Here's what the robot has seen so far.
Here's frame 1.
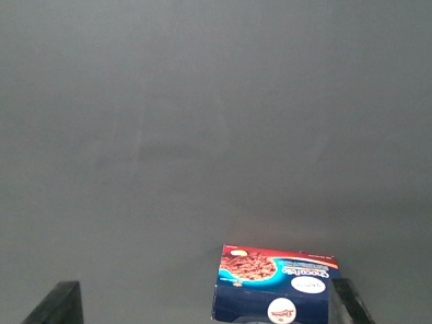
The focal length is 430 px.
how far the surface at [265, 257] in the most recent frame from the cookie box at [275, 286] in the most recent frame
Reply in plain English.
That's roughly 7.7 cm.

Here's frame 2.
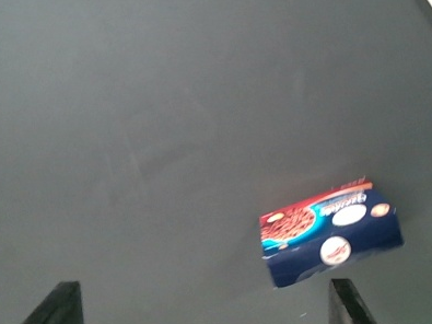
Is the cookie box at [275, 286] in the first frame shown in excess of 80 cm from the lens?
no

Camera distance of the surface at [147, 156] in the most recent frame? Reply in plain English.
Looks like 58.3 cm.

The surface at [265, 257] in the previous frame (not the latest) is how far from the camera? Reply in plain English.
Roughly 57.4 cm from the viewpoint.

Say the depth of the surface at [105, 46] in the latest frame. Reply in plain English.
It's 55.2 cm away.

